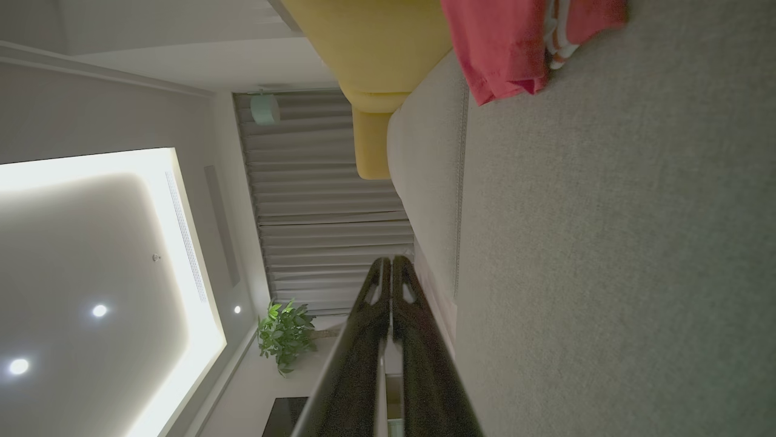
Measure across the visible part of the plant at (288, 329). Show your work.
Real size: about 70.5 cm
Opposite edges: (261, 354), (307, 314)
Size in the image = sqrt((307 - 261)^2 + (354 - 314)^2) = 61 px
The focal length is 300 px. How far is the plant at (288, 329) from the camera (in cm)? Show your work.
Depth = focal length * real size / size in the image = 300 * 70.5 / 61 = 346.7 cm
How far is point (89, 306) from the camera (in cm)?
203.4
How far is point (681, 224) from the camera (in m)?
0.11
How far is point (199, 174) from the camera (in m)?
3.15
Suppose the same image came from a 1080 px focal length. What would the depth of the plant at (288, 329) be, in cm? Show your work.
Depth = focal length * real size / size in the image = 1080 * 70.5 / 61 = 1248.2 cm
